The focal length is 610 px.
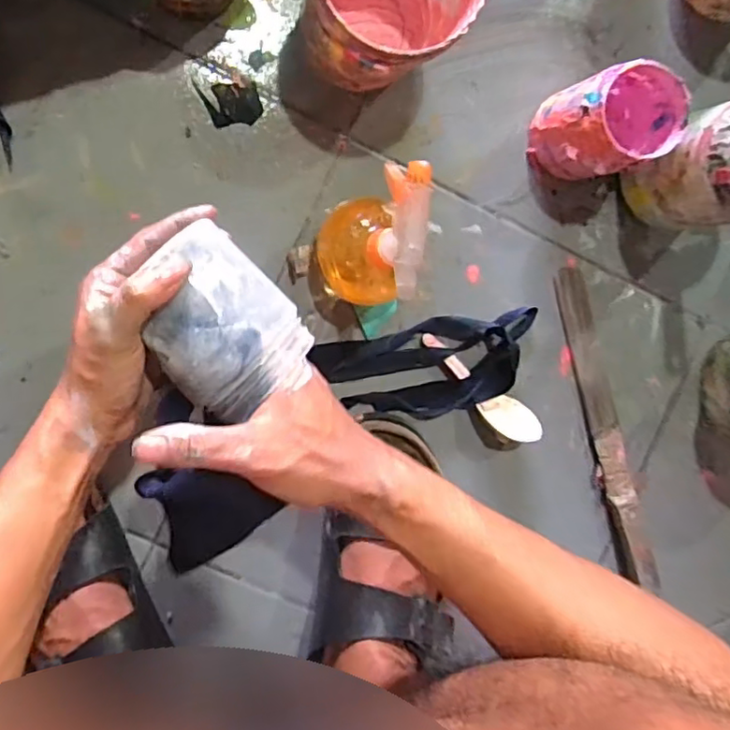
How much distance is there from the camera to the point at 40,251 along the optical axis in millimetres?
476

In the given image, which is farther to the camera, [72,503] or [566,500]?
[566,500]

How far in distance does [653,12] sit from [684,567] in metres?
0.594

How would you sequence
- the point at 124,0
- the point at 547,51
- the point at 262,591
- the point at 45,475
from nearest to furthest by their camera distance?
the point at 45,475, the point at 124,0, the point at 262,591, the point at 547,51

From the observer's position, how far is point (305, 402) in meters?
0.334

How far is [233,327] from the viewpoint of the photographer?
321 mm

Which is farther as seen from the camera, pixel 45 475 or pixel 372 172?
pixel 372 172

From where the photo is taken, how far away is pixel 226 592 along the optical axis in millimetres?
564

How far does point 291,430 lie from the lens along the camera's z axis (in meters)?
0.325

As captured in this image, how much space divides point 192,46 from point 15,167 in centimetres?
19.0

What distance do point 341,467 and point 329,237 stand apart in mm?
261

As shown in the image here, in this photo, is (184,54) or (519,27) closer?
(184,54)

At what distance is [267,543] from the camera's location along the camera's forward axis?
22.52 inches

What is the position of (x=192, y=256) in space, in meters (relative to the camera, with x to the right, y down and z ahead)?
(-0.094, -0.059, 0.314)

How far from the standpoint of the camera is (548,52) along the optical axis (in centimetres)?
64.2

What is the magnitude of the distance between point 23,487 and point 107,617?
0.670 feet

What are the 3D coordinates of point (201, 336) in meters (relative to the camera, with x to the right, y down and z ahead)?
(-0.089, -0.016, 0.318)

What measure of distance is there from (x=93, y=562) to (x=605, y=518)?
0.468 meters

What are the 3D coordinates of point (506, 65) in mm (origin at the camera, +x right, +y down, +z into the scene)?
(150, -327, 654)

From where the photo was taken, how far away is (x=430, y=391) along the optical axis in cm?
58.8

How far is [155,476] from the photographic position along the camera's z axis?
1.127 ft

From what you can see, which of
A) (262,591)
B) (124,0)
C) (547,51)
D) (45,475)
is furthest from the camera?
(547,51)

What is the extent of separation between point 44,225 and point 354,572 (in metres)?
0.392
